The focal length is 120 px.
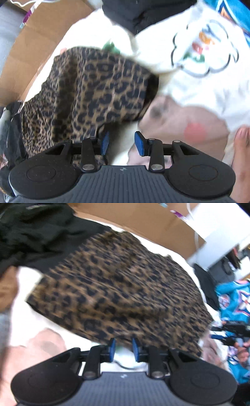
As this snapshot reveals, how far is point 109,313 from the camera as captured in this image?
0.211 m

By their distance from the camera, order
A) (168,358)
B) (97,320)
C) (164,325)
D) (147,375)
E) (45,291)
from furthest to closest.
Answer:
(164,325) → (97,320) → (45,291) → (168,358) → (147,375)

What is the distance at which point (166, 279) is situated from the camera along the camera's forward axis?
0.366 metres

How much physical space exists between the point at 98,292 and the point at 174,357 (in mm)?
161

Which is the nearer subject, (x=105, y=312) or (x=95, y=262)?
(x=105, y=312)

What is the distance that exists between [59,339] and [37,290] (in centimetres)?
9.4

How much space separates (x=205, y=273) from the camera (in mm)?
634

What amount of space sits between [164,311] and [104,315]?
0.163m

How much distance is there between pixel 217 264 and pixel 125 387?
3.944 feet

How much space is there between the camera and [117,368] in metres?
0.194

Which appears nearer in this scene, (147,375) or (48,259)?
(147,375)

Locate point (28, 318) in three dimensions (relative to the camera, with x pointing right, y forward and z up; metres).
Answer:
(-0.168, 0.151, -0.010)

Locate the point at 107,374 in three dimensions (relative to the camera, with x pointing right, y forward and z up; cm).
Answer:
(-1.0, 6.2, -3.7)

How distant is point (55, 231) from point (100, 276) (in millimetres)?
184

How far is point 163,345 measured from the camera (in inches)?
10.00

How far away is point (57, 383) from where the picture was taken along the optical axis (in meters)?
0.046

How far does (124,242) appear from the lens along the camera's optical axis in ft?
1.062

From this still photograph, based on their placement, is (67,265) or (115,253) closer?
(67,265)

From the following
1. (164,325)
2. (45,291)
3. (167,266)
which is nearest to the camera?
(45,291)

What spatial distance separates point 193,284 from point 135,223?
0.439 meters

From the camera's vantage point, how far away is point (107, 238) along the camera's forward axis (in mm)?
292

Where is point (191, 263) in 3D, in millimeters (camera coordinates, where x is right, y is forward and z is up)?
(466, 640, 341)

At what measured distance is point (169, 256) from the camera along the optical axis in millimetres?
468
